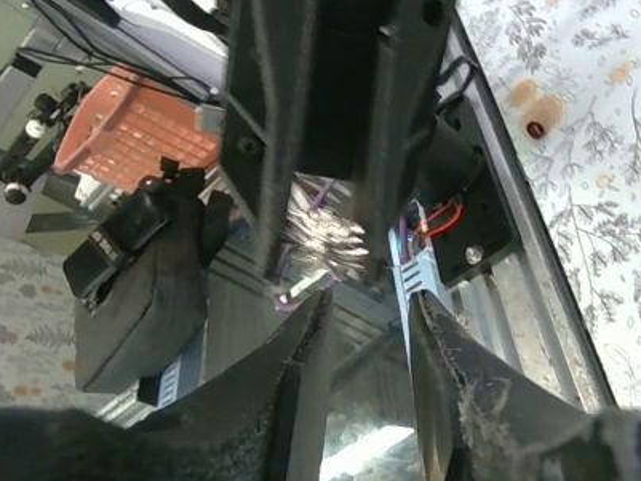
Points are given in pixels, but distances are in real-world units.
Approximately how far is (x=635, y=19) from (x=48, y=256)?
2331 millimetres

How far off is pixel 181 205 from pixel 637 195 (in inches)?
22.84

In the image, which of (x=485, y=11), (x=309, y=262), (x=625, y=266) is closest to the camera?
(x=309, y=262)

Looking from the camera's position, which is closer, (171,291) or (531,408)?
(531,408)

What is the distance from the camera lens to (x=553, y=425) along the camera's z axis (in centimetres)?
6.9

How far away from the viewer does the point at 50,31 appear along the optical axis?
0.716 metres

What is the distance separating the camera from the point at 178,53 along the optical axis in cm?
76.0

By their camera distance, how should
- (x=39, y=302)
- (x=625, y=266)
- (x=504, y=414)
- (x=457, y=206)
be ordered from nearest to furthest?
(x=504, y=414) < (x=625, y=266) < (x=457, y=206) < (x=39, y=302)

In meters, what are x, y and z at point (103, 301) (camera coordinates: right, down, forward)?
(-0.259, 0.072, 0.776)

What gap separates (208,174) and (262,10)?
78.2 cm

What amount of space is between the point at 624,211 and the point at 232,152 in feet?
0.955

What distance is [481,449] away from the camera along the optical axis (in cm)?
6.0

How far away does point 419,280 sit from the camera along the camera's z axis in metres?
0.501

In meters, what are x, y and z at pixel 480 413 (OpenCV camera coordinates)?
(0.019, 0.021, 0.075)

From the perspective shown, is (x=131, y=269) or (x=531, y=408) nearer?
(x=531, y=408)

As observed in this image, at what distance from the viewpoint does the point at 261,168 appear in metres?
0.203

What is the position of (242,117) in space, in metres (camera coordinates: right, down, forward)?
(-0.025, -0.040, 0.204)

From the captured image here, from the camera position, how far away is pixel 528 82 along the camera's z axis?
0.518 m

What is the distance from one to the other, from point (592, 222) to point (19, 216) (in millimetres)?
2434

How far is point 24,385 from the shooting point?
2022 millimetres

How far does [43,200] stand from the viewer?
2606 millimetres

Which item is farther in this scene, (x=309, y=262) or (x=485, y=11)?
(x=485, y=11)

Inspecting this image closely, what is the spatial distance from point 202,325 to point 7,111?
1.110 ft
